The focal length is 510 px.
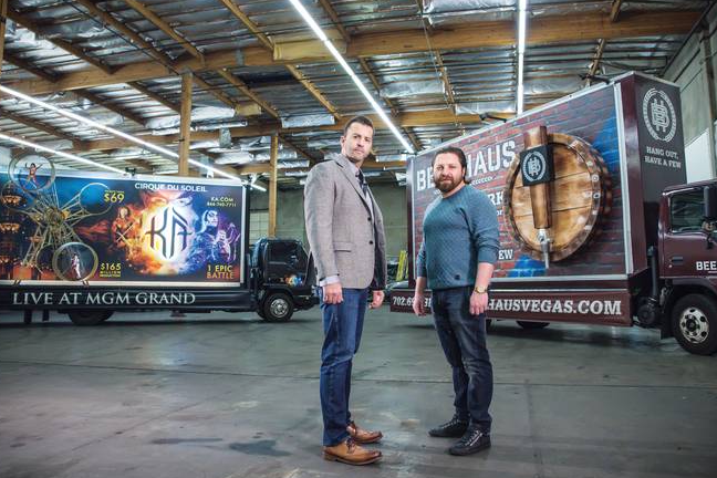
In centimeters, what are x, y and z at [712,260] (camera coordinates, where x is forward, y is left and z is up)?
(539, -376, -23)

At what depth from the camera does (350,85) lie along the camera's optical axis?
14123 millimetres

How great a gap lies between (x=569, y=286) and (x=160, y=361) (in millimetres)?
5023

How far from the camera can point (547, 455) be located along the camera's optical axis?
2573 millimetres

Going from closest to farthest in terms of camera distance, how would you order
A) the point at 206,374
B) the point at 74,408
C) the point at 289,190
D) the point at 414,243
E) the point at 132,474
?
the point at 132,474 → the point at 74,408 → the point at 206,374 → the point at 414,243 → the point at 289,190

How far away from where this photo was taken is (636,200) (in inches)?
232

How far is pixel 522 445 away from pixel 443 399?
109 cm

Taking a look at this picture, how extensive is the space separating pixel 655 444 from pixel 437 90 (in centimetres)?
1218

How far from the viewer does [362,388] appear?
4.24 m

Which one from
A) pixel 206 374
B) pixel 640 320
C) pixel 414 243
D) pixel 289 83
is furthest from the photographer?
pixel 289 83

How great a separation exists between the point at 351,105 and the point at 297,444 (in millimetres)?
13842

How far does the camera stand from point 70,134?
19.0 metres

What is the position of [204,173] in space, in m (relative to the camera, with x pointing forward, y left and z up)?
(22.36, 6.67, 2.85)

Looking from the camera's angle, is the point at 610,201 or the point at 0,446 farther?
the point at 610,201

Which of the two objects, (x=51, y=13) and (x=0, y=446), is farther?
(x=51, y=13)

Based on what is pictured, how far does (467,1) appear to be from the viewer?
950 cm

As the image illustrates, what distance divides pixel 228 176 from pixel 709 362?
2123 cm

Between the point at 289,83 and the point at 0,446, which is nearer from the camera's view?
the point at 0,446

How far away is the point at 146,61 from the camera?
12767 millimetres

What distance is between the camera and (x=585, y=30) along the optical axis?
33.7 feet

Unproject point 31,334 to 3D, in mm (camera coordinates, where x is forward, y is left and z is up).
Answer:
(8513, 5303, -1549)

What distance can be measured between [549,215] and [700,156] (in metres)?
6.39

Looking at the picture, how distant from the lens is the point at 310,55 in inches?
444
